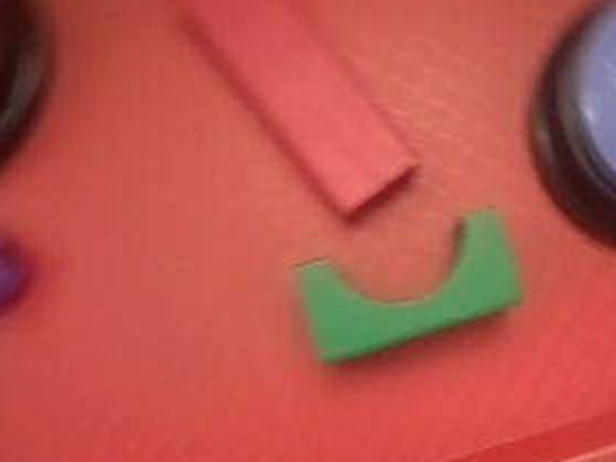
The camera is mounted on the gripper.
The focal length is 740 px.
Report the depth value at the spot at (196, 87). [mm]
Looks like 253 millimeters.
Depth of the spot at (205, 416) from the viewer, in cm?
23.3 centimeters.
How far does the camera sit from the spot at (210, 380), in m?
I'd estimate 0.234 meters.
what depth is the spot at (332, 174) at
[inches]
The camera is 9.0 inches from the spot at (332, 174).
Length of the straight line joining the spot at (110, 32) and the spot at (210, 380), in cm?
approx 11.9 centimeters
